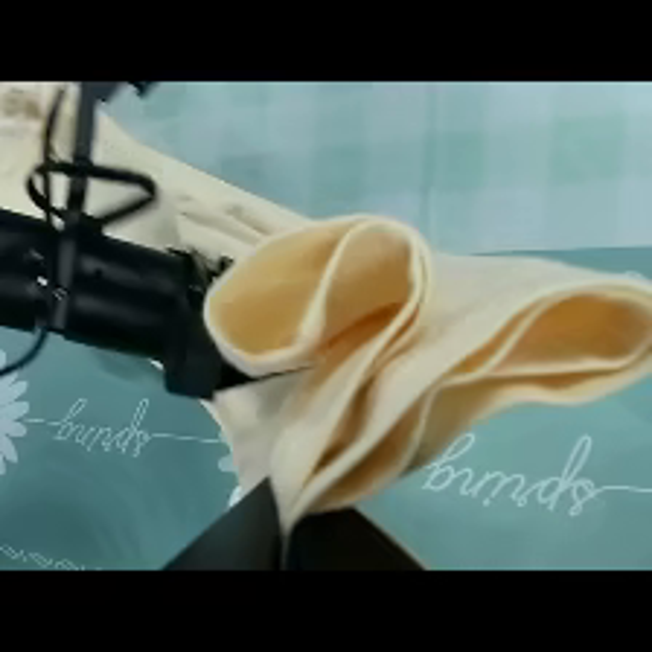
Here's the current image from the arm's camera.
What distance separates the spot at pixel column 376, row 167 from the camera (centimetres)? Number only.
44.8
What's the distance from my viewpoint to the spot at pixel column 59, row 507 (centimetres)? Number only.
55.0
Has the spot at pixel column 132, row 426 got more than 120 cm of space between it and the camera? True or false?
False.
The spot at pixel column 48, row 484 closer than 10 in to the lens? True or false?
False.
